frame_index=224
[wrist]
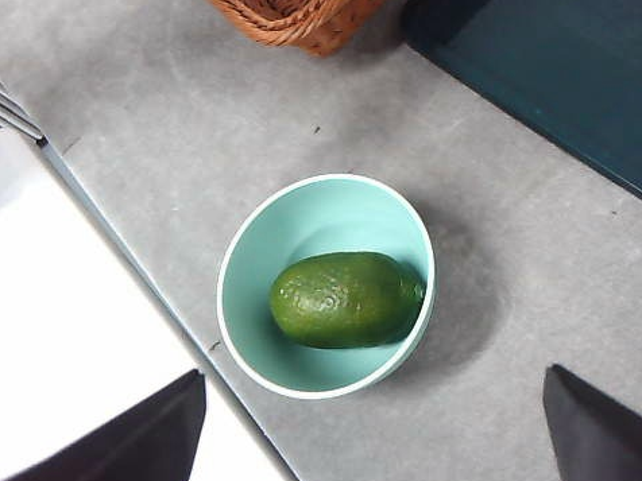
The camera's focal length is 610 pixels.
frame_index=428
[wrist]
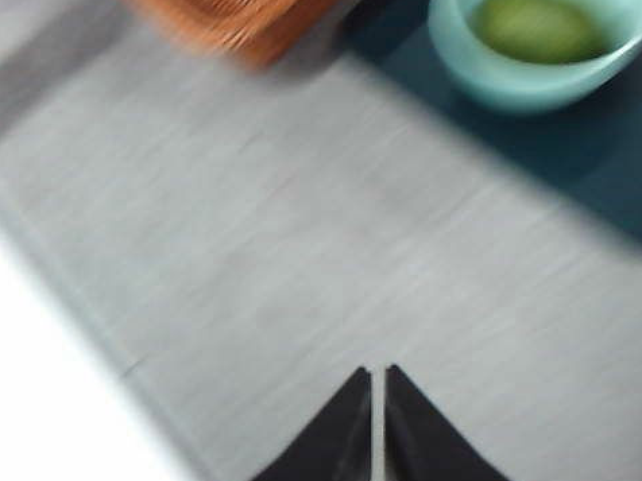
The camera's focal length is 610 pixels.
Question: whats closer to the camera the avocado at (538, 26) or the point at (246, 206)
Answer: the avocado at (538, 26)

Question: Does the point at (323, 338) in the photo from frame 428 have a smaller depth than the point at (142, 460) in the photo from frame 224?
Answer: no

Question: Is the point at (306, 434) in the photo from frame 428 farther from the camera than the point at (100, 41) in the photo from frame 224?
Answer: no

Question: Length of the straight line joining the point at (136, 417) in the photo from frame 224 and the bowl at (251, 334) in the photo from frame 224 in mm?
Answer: 231 mm

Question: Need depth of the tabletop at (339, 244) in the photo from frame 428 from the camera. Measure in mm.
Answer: 369 mm

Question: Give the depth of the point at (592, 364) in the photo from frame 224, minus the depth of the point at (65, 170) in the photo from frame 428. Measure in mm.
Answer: -153 mm

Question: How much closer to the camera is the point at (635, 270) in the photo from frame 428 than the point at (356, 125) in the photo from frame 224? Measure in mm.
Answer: 92 mm

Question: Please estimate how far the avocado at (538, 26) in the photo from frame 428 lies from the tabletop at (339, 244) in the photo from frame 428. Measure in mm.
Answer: 168 mm

